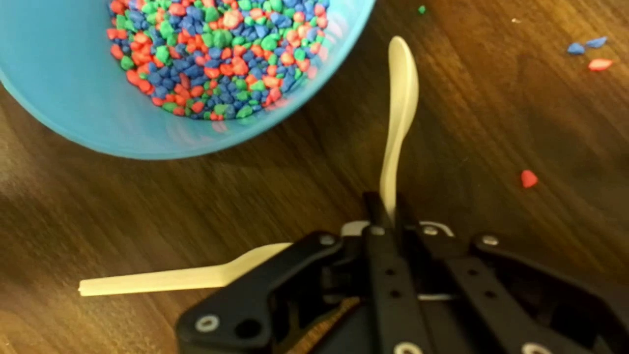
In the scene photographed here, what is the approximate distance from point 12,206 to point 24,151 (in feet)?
0.111

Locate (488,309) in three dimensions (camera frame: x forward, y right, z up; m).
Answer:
(0.082, 0.039, -0.030)

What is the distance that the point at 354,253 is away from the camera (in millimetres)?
123

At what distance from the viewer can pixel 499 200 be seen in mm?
188

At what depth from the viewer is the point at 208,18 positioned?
0.627ft

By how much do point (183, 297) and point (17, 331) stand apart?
0.342 ft

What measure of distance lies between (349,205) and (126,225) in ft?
0.424

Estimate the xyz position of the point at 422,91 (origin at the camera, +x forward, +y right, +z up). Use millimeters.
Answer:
(194, 57, 47)

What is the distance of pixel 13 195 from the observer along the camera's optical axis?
21.7cm

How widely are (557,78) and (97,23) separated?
0.813ft

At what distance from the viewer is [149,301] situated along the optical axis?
0.674 feet

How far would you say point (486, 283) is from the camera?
0.093 metres

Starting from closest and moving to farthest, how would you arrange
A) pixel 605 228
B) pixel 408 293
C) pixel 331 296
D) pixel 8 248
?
pixel 408 293
pixel 331 296
pixel 605 228
pixel 8 248

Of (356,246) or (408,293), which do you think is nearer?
(408,293)

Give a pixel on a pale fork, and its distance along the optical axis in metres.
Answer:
(162, 280), 0.204 metres

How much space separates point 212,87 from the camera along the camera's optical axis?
194mm

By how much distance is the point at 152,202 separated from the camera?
208mm

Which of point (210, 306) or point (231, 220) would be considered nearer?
point (210, 306)
